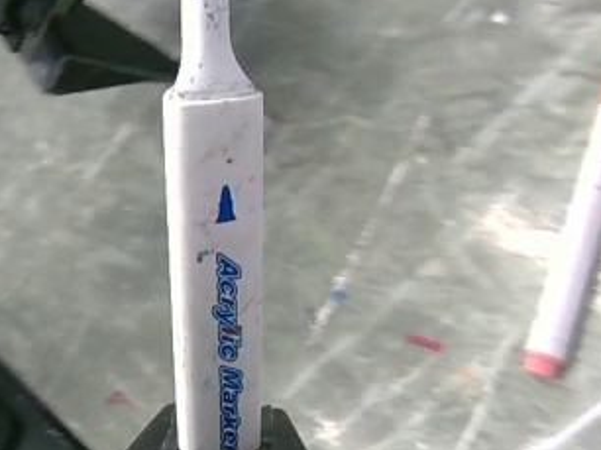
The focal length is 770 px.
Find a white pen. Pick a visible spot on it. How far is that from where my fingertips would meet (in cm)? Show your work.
Where the fingertips would meet: pixel (223, 428), depth ≈ 14.9 cm
White pen: pixel (211, 109), depth ≈ 9.5 cm
Forward = object depth - fingertip depth = 9.5 - 14.9 = -5.4 cm
Right of the fingertips ≈ 0.0 cm
Down from the fingertips ≈ -4.6 cm
Straight-line distance = √(forward² + right² + down²) = √((-5.4)² + 0.0² + (-4.6)²) = 7.1 cm
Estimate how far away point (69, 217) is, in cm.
45.0
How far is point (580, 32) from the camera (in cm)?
27.7
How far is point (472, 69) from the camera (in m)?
0.302
